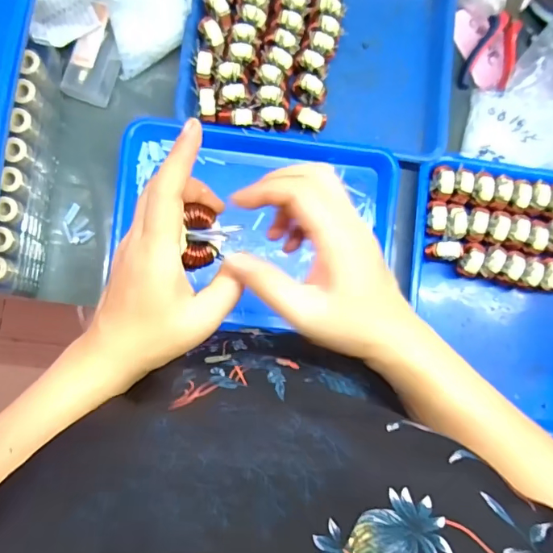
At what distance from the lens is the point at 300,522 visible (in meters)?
0.17

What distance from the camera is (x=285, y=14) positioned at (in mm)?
549

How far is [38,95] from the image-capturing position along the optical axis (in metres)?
0.51

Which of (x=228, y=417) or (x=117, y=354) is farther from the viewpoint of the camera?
(x=117, y=354)

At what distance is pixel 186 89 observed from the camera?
54.1cm

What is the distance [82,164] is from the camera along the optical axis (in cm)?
55.7

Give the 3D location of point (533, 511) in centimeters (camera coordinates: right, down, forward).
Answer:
(10.9, 10.0, 19.4)

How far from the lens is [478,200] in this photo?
1.897 ft

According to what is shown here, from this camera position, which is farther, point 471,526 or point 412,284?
point 412,284

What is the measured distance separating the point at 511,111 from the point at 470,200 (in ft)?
0.38

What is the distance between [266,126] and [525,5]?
36.5 centimetres

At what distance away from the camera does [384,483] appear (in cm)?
18.4

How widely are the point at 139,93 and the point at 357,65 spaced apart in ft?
0.92

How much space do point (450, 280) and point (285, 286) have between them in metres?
0.39

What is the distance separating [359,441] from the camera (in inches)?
8.19

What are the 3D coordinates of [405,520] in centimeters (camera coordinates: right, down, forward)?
(4.9, 9.3, 17.1)

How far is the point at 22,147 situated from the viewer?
488 mm

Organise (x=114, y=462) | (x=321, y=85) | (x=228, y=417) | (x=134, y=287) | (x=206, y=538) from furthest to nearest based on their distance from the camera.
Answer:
(x=321, y=85) → (x=134, y=287) → (x=228, y=417) → (x=114, y=462) → (x=206, y=538)

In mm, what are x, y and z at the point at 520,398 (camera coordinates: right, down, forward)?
(306, 155, 583)

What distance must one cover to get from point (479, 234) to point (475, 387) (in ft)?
1.02

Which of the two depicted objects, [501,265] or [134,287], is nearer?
[134,287]

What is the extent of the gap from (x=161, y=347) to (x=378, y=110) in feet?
1.51

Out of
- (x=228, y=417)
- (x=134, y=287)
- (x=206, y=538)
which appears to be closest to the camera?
(x=206, y=538)
